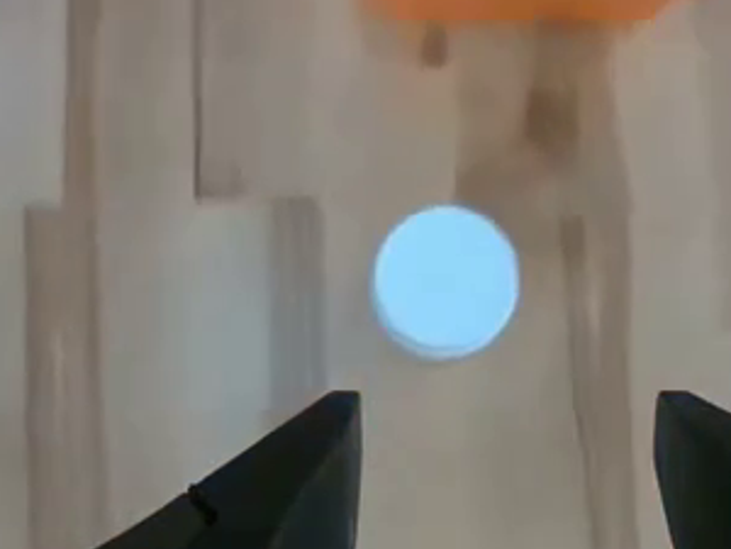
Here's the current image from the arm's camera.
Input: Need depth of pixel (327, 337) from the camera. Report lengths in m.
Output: 0.274m
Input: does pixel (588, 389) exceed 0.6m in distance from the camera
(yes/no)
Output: no
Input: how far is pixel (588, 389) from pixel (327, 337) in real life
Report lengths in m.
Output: 0.091m
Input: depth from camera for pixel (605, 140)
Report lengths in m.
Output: 0.274m
